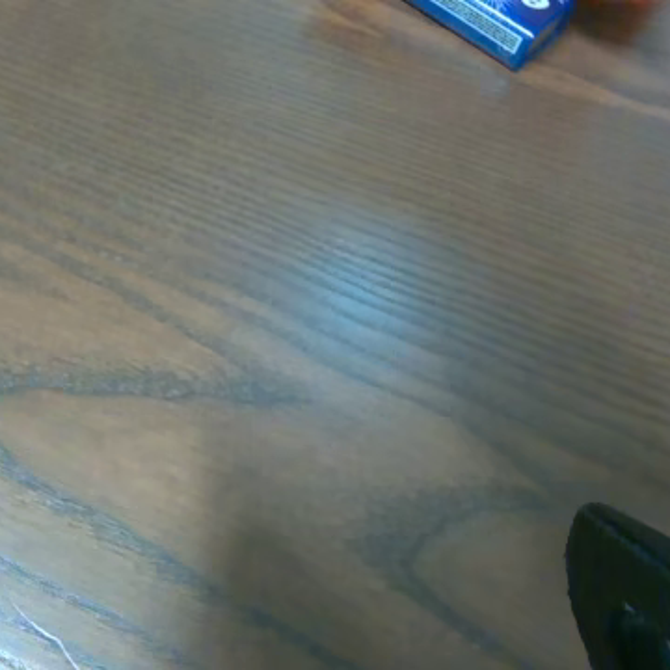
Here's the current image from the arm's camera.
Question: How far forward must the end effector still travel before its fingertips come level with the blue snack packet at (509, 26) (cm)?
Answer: about 21.6 centimetres

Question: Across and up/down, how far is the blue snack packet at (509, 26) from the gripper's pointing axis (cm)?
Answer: 10.2 centimetres to the right, 8.4 centimetres up

